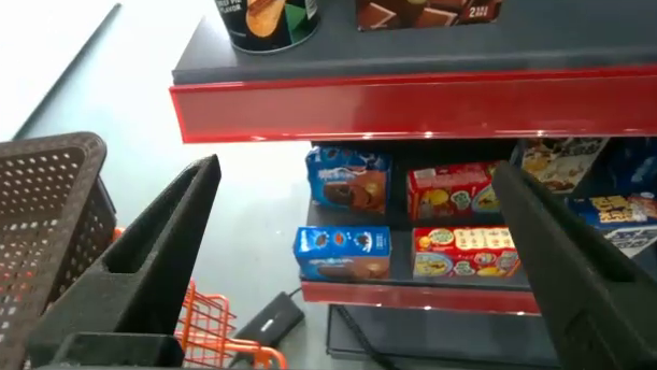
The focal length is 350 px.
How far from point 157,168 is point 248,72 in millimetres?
1389

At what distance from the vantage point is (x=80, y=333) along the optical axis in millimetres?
61

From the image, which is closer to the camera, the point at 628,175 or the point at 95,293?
the point at 95,293

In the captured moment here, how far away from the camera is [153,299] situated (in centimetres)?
7.9

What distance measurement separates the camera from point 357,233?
0.519 meters

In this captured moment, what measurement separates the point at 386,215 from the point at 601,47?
1.459 ft

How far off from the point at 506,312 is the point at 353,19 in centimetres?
51.2

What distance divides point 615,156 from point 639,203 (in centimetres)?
20.0

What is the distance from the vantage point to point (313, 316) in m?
1.027

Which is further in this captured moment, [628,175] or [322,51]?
[628,175]

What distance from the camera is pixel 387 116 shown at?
230mm

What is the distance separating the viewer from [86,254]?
11.66 inches

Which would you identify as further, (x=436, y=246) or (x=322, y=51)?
(x=436, y=246)

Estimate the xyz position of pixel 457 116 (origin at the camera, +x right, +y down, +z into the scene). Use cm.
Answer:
(8.1, -4.3, 22.1)

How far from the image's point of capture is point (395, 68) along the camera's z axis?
0.730ft

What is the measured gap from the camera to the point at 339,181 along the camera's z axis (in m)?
0.595

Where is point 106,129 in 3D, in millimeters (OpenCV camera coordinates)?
(-1031, -258, 1619)
